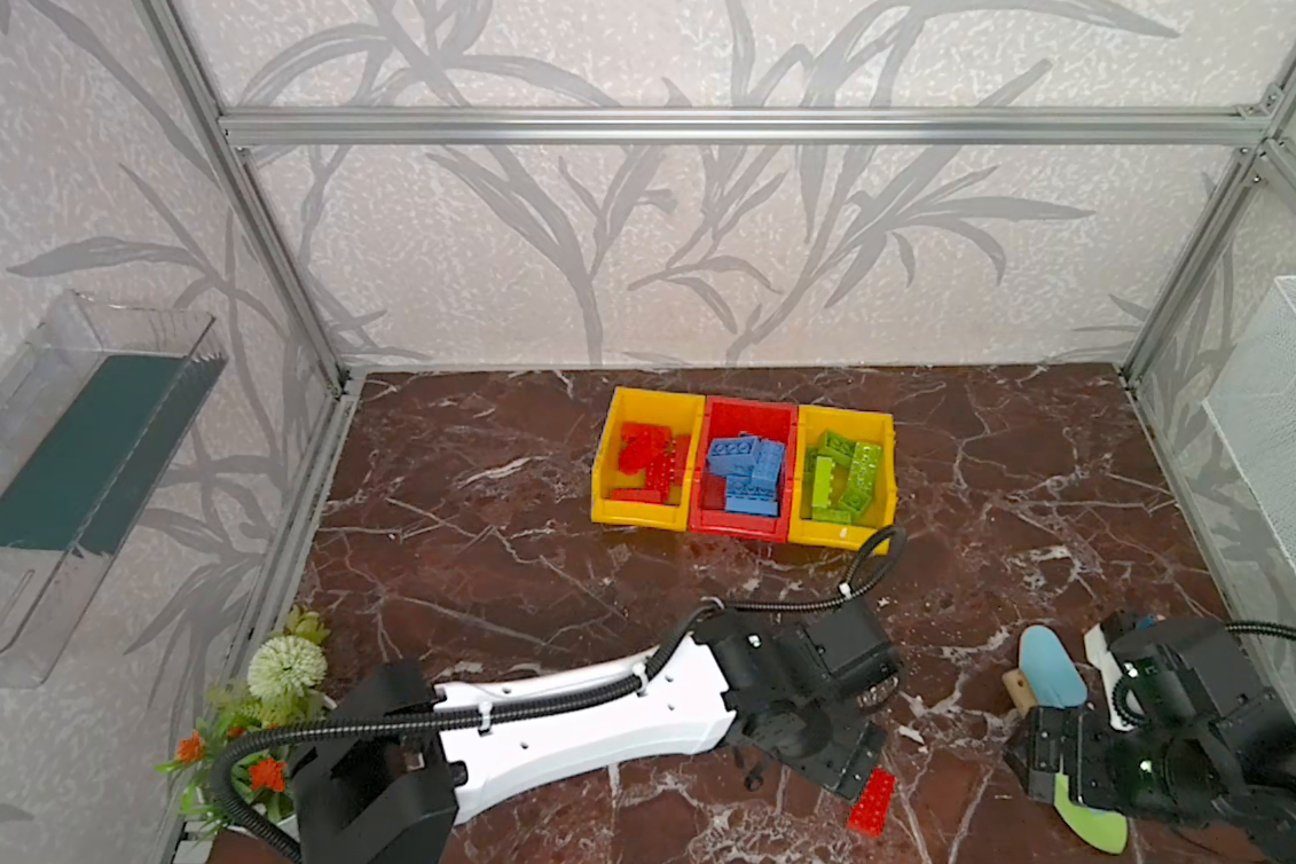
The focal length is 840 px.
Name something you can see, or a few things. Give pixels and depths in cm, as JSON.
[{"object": "green lego near blue pile", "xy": [864, 466], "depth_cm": 109.0}, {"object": "red lego", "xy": [667, 472], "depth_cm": 108.5}, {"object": "red middle bin", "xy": [723, 417], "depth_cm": 111.2}]
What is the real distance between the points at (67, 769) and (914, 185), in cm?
108.0
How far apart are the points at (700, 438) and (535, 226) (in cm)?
34.7
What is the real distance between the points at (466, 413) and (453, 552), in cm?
23.3
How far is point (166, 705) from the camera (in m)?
0.900
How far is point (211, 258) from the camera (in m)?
0.984
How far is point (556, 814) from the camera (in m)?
0.842
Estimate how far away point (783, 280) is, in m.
1.161
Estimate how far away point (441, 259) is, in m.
1.123
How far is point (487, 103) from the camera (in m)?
0.955
